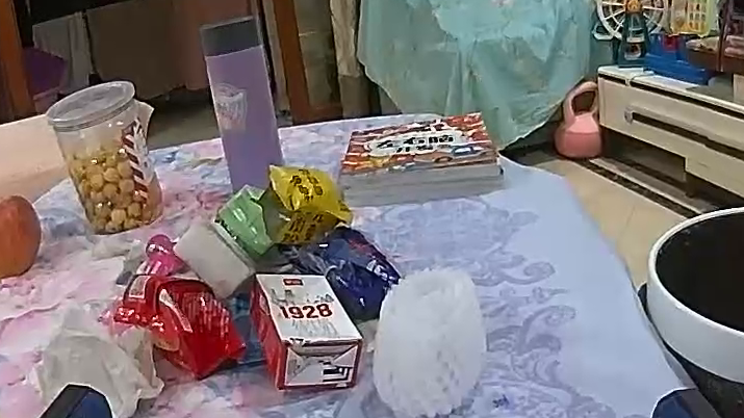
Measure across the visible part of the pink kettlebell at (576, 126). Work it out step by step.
Real span ≈ 24.4 cm
Edge pixels: (574, 87), (579, 158)
Span in the image = √((579 − 574)² + (158 − 87)²) = 71 px
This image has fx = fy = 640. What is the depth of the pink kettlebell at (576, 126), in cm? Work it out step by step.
Depth = focal length × real span / span in the image = 640 × 24.4 / 71 = 219.9 cm
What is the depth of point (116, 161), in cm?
64.1
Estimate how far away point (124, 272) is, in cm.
54.7
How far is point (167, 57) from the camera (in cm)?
392.2
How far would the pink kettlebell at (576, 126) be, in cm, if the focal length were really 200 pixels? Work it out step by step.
Depth = focal length × real span / span in the image = 200 × 24.4 / 71 = 68.7 cm
